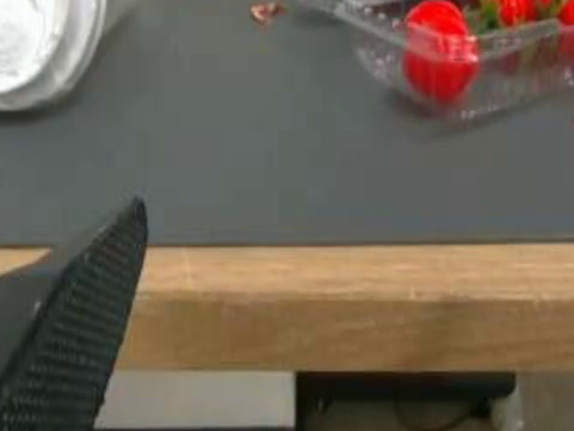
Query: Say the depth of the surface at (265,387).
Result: 111.0 cm
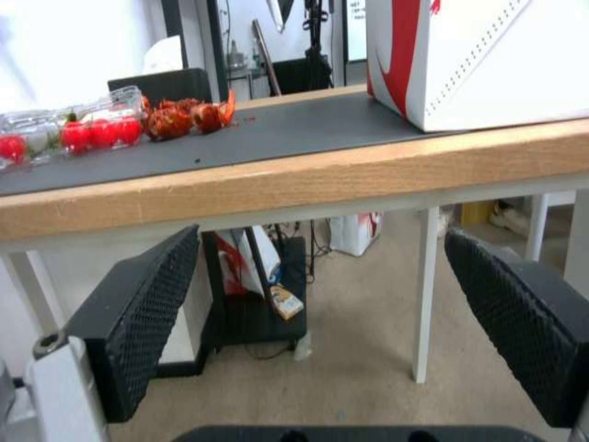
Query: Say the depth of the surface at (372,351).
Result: 115.4 cm
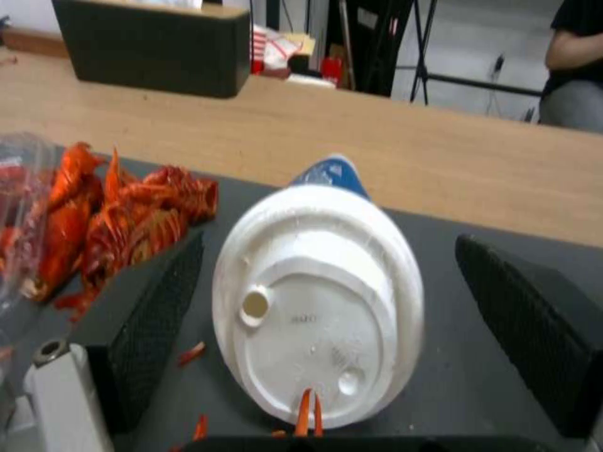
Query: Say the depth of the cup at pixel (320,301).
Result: 10.9 cm
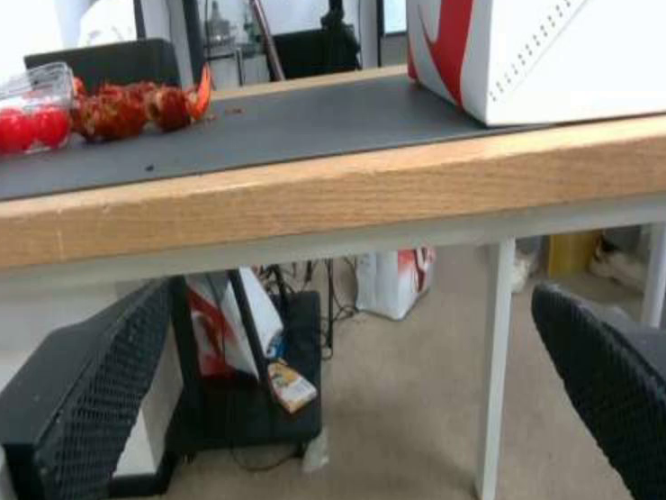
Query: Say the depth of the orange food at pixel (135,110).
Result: 38.7 cm
